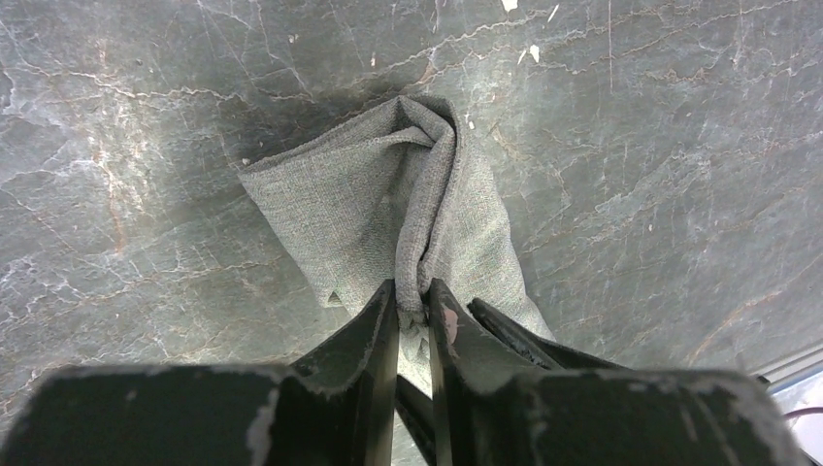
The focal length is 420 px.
From the end effector fingertips to the cloth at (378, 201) it is 37 millimeters.
